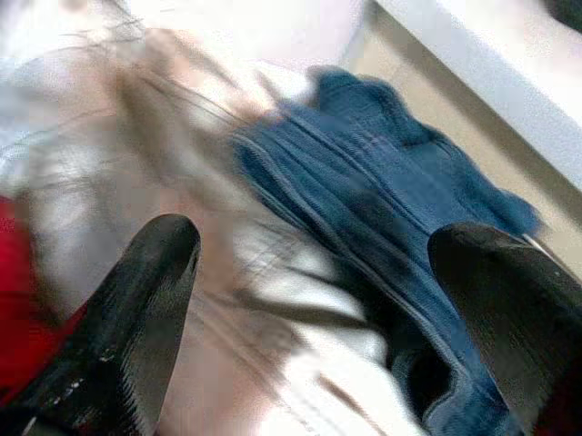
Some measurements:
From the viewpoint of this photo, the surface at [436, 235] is 4.0 in away.
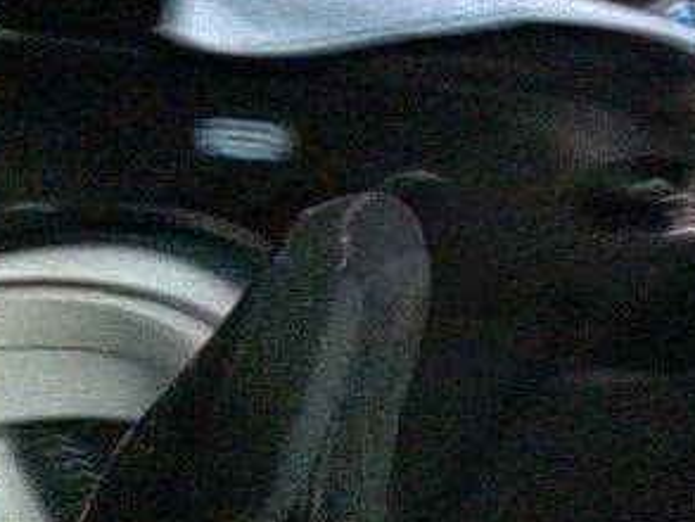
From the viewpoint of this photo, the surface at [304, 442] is 2.6 in away.
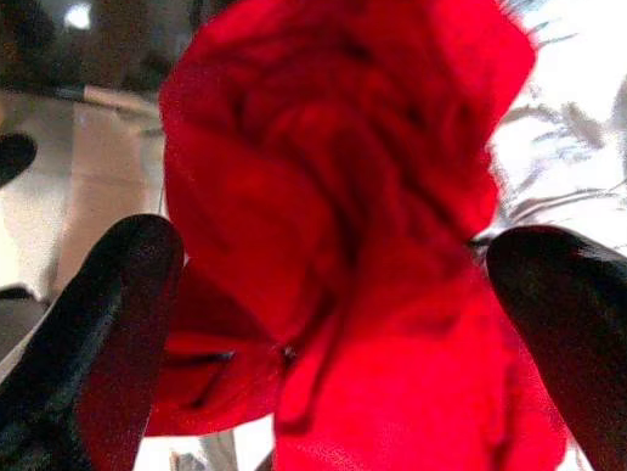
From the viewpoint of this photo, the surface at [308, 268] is 5.3 in away.
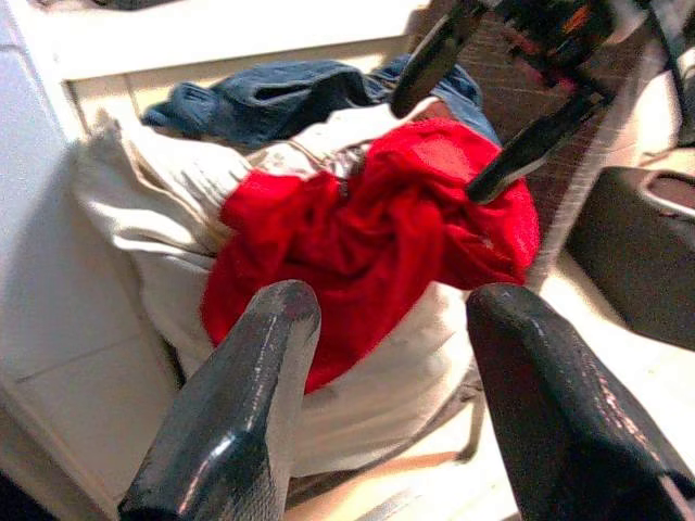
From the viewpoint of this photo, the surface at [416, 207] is 11.3 in away.
